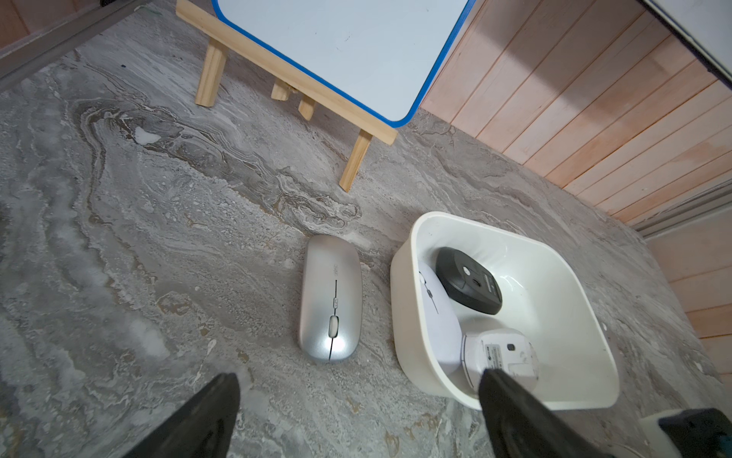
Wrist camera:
Query: Please check if the silver-grey mouse seen at 331,306's width goes beyond 10 cm.
A: Yes
B: No
Result: B
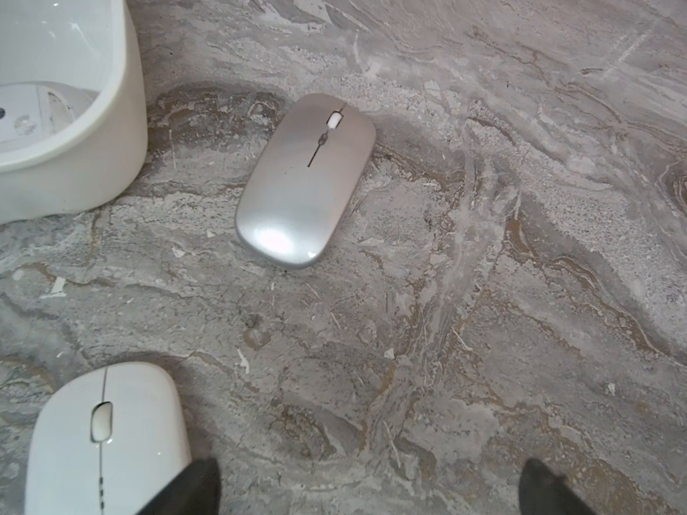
Query: Please check if the mouse seen at 311,164's width goes beyond 9.5 cm.
A: No
B: Yes
Result: A
